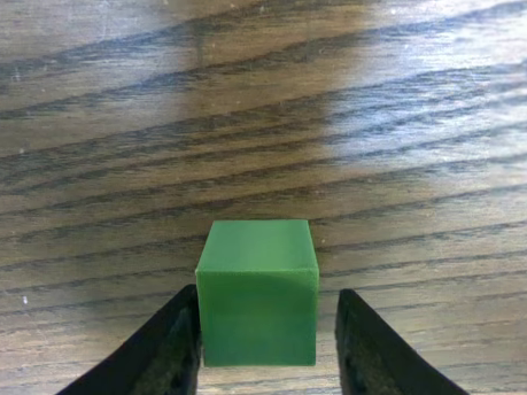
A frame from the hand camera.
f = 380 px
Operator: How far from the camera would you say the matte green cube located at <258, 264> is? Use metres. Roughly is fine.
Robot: 0.08 m.
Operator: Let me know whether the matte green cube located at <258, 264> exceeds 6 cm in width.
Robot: No.
